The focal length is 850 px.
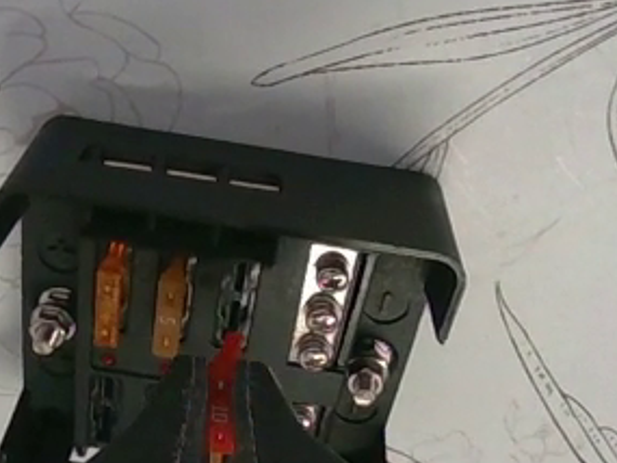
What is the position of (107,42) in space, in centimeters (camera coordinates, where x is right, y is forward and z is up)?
(-4.0, 16.8, 3.8)

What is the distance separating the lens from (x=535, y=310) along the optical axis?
201 mm

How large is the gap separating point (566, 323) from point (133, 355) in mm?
101

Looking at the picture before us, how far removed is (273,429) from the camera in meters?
0.10

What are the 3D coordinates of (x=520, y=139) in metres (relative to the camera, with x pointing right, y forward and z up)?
(0.043, 0.178, 0.019)

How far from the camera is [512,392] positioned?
21.4cm

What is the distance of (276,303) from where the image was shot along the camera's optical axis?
6.68 inches

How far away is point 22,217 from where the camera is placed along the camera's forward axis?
17.3cm

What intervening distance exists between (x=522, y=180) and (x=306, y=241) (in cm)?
5.2

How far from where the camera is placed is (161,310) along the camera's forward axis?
16.4cm

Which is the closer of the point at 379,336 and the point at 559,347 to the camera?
the point at 379,336

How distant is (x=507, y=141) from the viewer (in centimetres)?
17.9

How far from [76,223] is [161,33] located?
0.04 metres

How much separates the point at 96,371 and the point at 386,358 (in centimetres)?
6.2

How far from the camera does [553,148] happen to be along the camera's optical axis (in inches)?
7.06

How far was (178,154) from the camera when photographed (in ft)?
0.56

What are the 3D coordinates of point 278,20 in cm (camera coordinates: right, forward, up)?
(-0.6, 16.6, 4.1)

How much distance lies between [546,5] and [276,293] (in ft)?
0.24

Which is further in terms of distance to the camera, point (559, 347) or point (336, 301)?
point (559, 347)

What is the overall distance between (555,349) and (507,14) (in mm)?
84

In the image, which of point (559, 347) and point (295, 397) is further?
point (559, 347)
